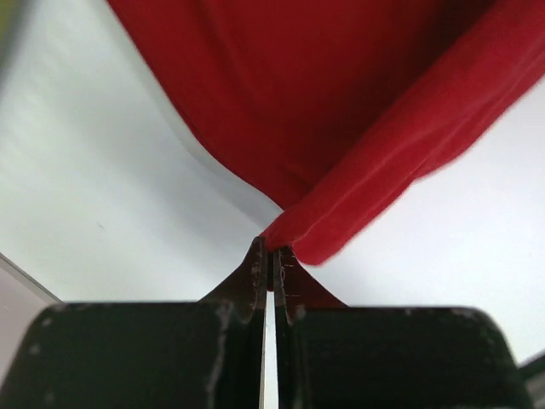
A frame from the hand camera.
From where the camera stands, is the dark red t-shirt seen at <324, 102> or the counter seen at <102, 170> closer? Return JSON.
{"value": "dark red t-shirt"}
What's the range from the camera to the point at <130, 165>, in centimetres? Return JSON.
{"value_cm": 26.0}
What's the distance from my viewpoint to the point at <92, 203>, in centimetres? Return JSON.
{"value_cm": 27.8}
